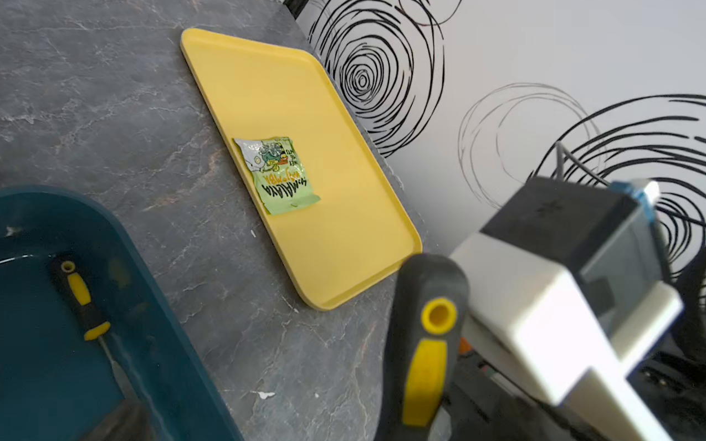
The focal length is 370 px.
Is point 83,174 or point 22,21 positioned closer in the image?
point 83,174

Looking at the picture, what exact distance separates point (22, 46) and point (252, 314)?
1.043 ft

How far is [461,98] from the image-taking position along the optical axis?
0.644 metres

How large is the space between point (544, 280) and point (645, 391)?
103 mm

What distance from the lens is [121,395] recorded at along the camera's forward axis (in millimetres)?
249

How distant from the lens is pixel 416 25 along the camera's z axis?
655 mm

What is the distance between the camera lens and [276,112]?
1.694 feet

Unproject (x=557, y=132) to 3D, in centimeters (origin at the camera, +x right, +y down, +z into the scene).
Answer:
(30.5, -12.5, 58.7)

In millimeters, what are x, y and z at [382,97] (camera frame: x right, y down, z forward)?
(53, -223, 718)

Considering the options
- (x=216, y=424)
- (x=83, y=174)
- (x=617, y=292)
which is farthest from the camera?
(x=83, y=174)

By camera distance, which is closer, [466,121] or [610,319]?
[610,319]

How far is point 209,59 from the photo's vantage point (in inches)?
18.46

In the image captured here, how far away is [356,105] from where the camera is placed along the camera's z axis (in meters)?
0.751

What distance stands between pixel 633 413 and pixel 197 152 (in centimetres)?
39.6

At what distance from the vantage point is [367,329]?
448mm

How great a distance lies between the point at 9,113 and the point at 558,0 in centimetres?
66.8

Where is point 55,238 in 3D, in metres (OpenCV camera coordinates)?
(-0.211, 0.012, 0.244)

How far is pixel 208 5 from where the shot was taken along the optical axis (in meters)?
0.534

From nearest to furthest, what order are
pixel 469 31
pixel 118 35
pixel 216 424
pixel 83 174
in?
pixel 216 424 → pixel 83 174 → pixel 118 35 → pixel 469 31

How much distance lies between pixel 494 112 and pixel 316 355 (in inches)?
18.31

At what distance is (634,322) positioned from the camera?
10.3 cm

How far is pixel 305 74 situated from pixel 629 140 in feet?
1.577

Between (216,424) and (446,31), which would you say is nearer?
(216,424)
